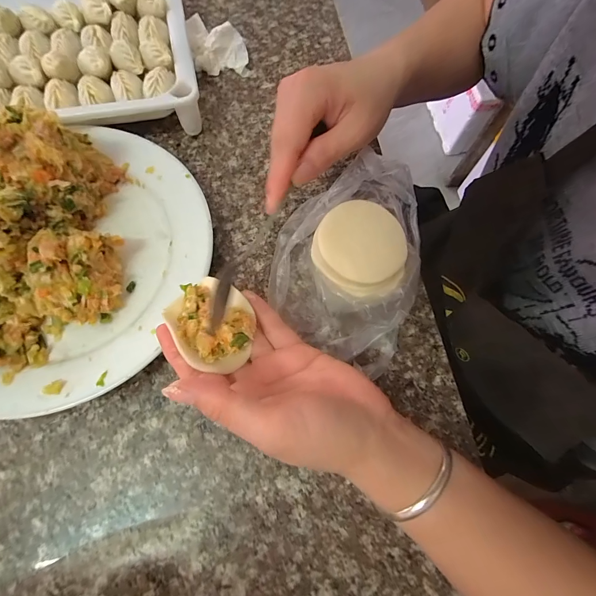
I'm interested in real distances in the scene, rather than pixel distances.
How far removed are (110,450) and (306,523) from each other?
0.487 feet

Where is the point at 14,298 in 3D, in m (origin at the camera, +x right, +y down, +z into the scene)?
(-0.205, 0.001, 0.233)

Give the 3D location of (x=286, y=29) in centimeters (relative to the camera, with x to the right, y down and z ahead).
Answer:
(-1.4, -32.5, 39.0)

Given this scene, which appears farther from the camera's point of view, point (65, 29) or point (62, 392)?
point (65, 29)

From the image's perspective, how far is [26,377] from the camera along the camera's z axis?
0.228 metres

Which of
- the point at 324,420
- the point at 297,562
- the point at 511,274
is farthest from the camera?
the point at 511,274

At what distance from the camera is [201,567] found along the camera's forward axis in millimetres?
211

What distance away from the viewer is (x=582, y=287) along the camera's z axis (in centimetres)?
21.8

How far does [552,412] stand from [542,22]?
288 mm

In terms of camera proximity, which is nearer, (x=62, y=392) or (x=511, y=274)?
(x=62, y=392)

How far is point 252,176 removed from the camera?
1.038 ft

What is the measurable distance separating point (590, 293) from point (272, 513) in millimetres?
262

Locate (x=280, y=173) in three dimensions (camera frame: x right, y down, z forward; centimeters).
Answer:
(-1.1, -7.9, 20.4)

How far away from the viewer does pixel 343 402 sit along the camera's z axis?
17.3 centimetres

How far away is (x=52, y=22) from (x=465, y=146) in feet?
4.362

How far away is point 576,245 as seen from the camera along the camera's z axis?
0.221m

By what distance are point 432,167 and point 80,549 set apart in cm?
144.7

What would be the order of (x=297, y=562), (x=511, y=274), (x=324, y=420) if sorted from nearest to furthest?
(x=324, y=420)
(x=297, y=562)
(x=511, y=274)

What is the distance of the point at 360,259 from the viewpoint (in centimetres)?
23.5

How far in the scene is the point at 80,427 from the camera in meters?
0.237

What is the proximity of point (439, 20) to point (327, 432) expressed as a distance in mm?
355

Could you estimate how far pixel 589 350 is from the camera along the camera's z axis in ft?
0.681

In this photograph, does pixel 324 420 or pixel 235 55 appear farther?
pixel 235 55
